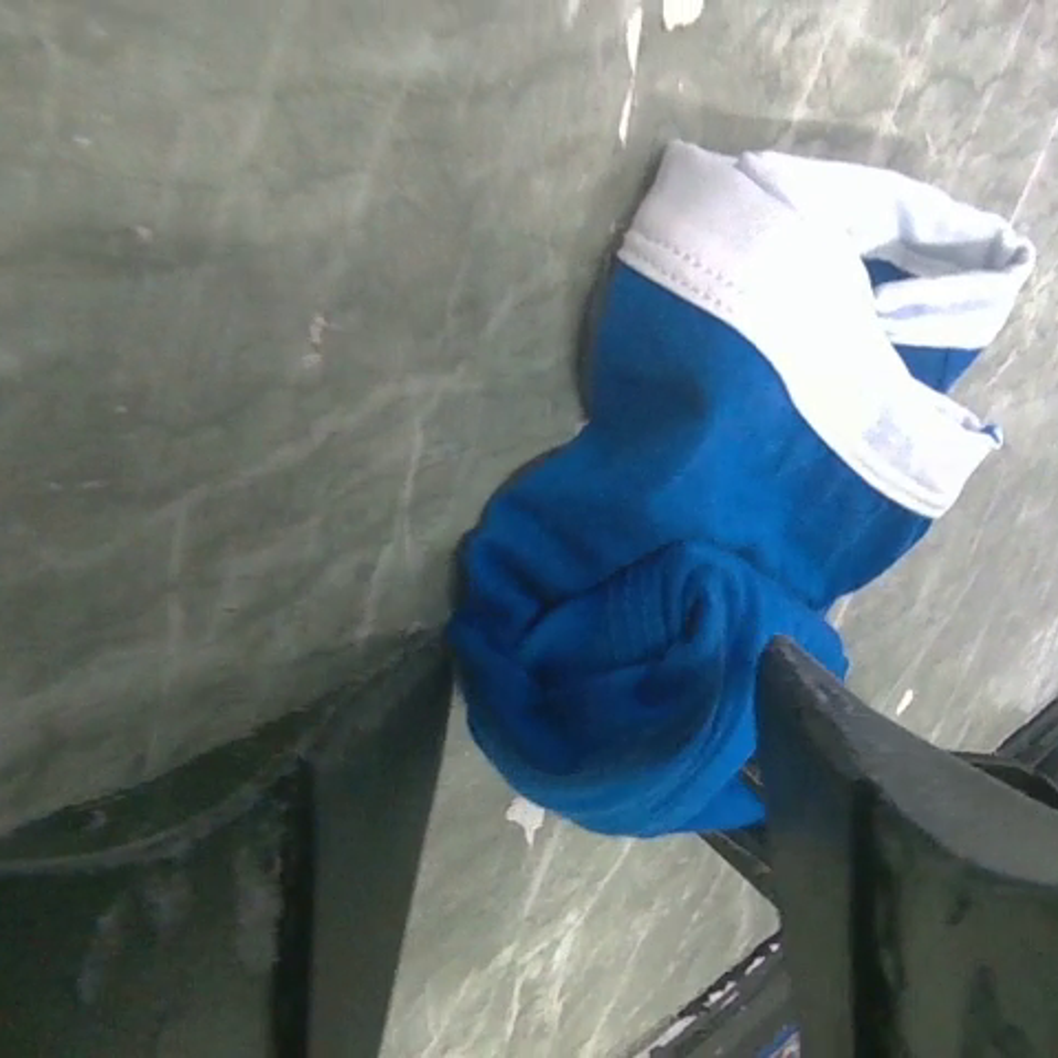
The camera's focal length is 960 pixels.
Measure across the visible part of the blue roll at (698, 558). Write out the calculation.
Actual span ≈ 12.5 cm
Opposite edges: (566, 818), (896, 172)
Span in the image = √((896 − 566)² + (818 − 172)²) = 725 px
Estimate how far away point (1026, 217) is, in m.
0.251
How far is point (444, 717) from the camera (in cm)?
15.4
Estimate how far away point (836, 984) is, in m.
0.089
